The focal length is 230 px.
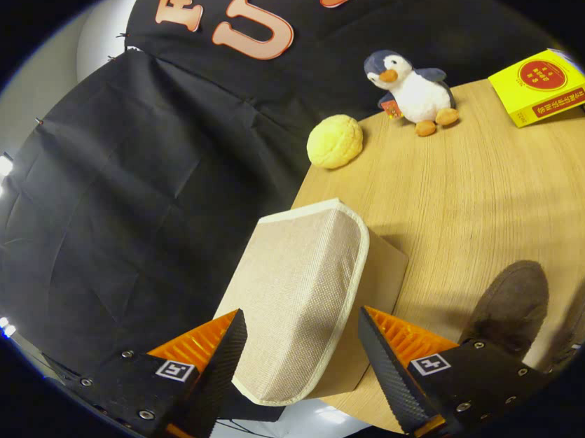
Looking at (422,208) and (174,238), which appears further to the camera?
(174,238)

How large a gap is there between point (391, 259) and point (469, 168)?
0.23 m

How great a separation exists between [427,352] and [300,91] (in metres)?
1.03

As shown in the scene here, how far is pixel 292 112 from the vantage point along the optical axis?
0.99 meters

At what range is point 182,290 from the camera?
840 mm

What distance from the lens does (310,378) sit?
0.17 m

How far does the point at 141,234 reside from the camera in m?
0.78

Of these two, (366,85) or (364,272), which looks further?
(366,85)

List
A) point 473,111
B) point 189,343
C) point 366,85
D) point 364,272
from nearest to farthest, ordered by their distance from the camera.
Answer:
point 189,343
point 364,272
point 473,111
point 366,85

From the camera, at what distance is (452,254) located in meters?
0.26

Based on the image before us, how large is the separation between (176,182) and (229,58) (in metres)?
0.66

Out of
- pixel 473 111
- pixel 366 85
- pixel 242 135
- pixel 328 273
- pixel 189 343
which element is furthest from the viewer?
pixel 242 135

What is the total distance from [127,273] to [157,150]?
1.963ft

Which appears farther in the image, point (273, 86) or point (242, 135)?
point (242, 135)

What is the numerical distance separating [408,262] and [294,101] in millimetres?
942

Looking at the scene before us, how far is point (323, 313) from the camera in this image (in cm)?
19.5

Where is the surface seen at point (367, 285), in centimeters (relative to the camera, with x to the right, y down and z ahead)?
(8.5, 8.8, 24.3)

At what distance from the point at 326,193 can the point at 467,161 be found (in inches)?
15.08

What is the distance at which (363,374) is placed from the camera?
24.4 centimetres

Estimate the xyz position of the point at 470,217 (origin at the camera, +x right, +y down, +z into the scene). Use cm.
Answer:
(25.7, -0.2, 26.0)

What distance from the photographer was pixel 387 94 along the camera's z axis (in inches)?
16.80

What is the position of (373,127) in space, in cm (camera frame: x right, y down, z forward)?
(23.4, -30.5, 59.0)

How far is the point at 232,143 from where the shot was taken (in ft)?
3.34
